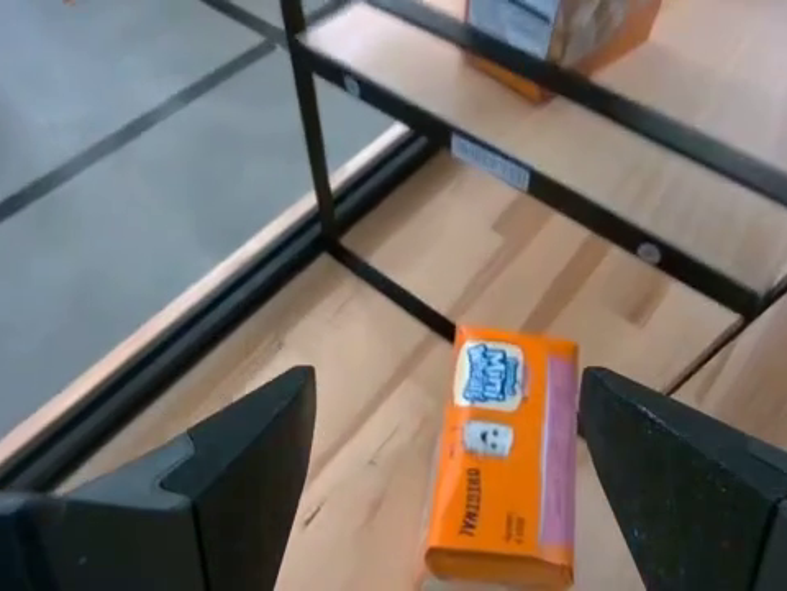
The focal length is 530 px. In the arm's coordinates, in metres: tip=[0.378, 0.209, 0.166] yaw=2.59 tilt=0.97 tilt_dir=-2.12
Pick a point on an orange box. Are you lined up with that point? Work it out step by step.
Orange box: pixel (510, 452)
Where the gripper would land, going straight down: (446, 466)
Offset right in the picture ≈ 0.018 m
Offset up in the picture ≈ 0.003 m
Picture right, in the arm's axes = (cos(yaw), sin(yaw)) = (cos(2.59), sin(2.59)) = (-0.852, 0.524)
Picture up, in the arm's axes = (-sin(yaw), cos(yaw)) = (-0.524, -0.852)
Move = offset right * picture right + offset up * picture up = 0.018 * (-0.852, 0.524) + 0.003 * (-0.524, -0.852) = (-0.017, 0.007) m
Goal = tip + move = (0.378, 0.209) + (-0.017, 0.007) = (0.361, 0.216) m
Distance to move = sqrt((-0.017)^2 + 0.007^2) = 0.018 m
Lined up (within 0.02 m)? 0.018 < 0.02, so yes
